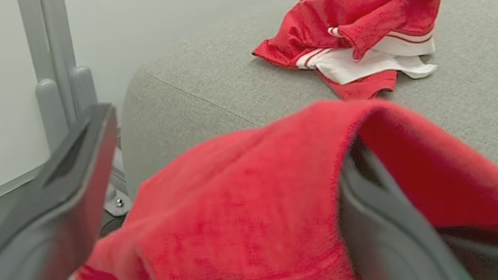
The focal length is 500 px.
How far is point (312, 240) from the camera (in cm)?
8.4
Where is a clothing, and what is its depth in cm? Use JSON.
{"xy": [355, 35], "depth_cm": 48.0}
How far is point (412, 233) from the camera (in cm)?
7.5
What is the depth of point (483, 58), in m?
0.548
